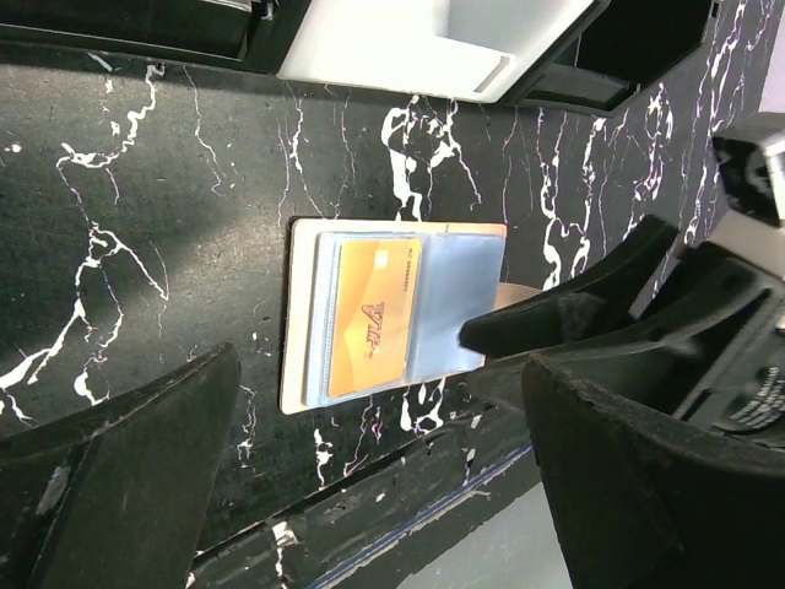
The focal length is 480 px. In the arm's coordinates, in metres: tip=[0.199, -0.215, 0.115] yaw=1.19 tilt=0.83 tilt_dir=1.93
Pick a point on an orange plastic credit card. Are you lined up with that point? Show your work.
Orange plastic credit card: pixel (368, 331)
Spot straight below the gripper: (244, 280)
Error right in the image ≈ 0.062 m
Error up in the image ≈ -0.040 m
Image right, in the arm's axes = (cos(yaw), sin(yaw)) = (cos(1.19), sin(1.19)) = (0.372, 0.928)
Image up, in the arm's axes = (-sin(yaw), cos(yaw)) = (-0.928, 0.372)
Move = error right · image right + error up · image up = 0.062 · (0.372, 0.928) + (-0.040) · (-0.928, 0.372) = (0.060, 0.043) m
Goal = tip + move = (0.199, -0.215) + (0.060, 0.043) = (0.259, -0.172) m
Distance to move = √(0.060² + 0.043²) = 0.074 m
Lined up (within 0.02 m)? 0.074 ≥ 0.02, so no
